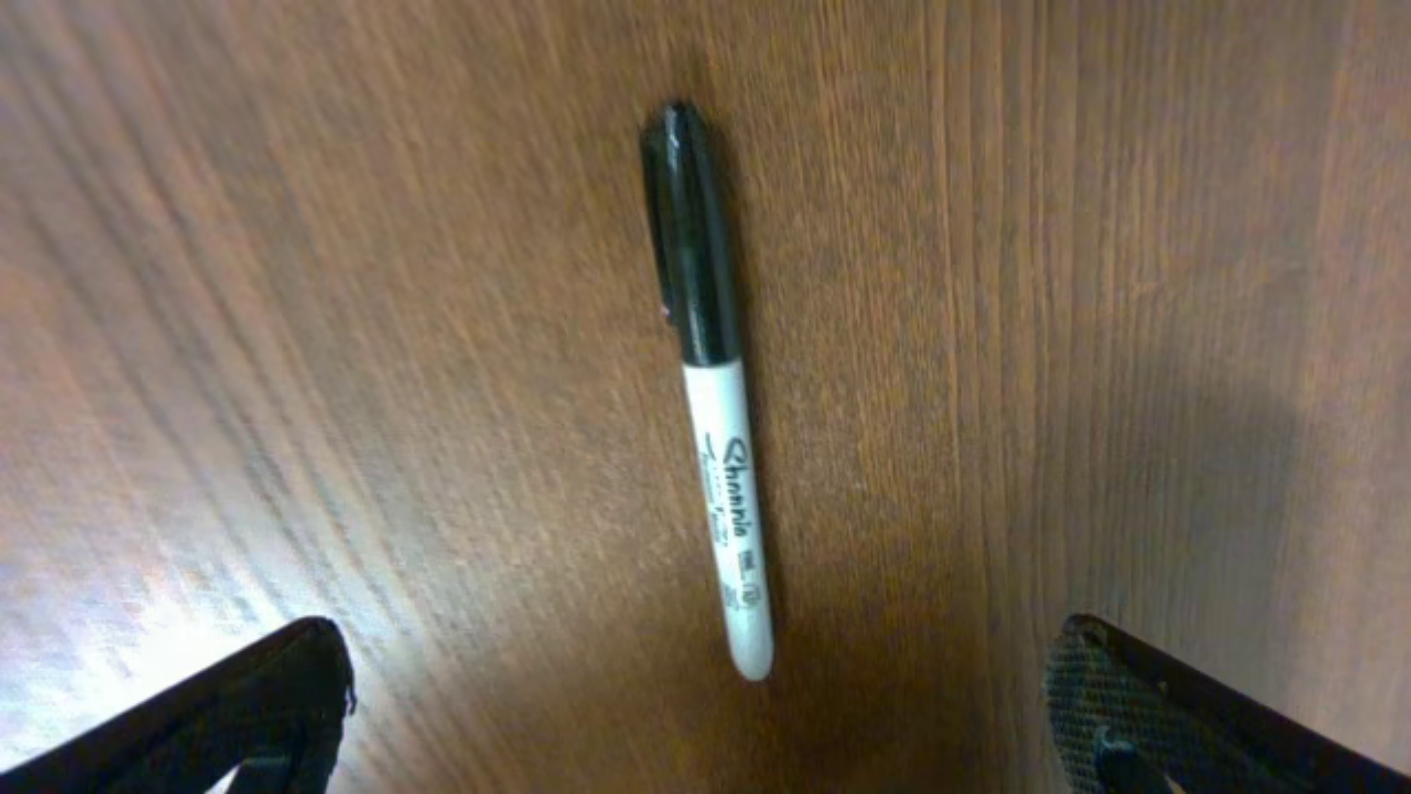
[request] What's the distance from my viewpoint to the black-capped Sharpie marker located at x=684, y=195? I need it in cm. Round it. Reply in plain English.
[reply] From the viewpoint of this photo, the black-capped Sharpie marker located at x=684, y=195 is 14 centimeters away.
